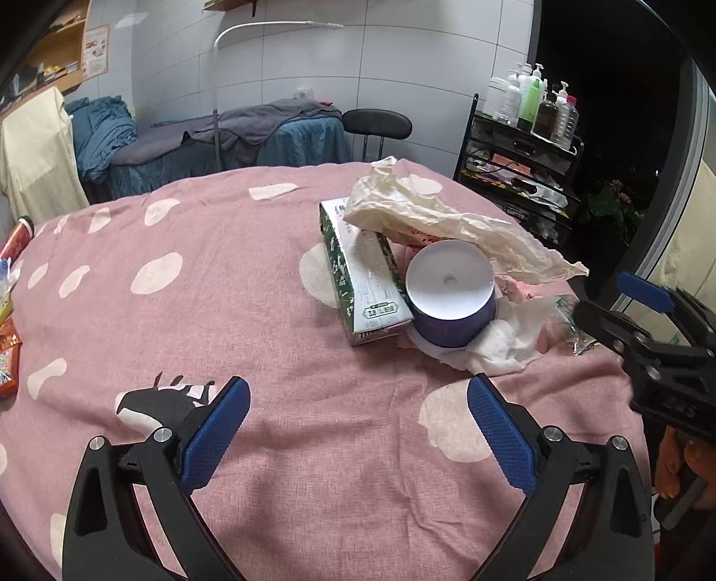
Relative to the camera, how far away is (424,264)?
0.20m

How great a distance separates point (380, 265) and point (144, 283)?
244mm

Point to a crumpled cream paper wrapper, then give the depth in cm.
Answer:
(448, 224), 15.7 cm

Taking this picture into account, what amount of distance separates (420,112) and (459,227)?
1.20 metres

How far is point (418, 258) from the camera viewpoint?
19.8cm

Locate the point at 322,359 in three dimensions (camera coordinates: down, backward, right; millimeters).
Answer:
(43, -196, -27)

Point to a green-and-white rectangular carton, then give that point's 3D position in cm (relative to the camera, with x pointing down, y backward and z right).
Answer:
(365, 277), at (-1.6, -19.9, 0.4)

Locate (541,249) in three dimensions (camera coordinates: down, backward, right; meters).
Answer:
(-0.033, -0.150, 0.119)

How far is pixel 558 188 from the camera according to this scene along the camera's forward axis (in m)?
0.57

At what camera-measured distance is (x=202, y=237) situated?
0.27 m

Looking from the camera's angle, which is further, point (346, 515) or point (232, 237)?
point (232, 237)

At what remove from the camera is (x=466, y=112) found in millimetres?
939

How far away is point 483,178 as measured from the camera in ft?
1.91

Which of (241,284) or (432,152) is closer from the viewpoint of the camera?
(241,284)

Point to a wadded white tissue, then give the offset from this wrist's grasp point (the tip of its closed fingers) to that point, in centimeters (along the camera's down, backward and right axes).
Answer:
[501,344], offset (-0.3, -4.6, 10.2)

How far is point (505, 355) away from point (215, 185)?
440 mm

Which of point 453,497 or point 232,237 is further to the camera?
point 232,237

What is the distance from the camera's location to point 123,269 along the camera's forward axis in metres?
0.24

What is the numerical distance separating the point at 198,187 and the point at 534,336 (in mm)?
483

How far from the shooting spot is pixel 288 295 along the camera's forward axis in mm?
223
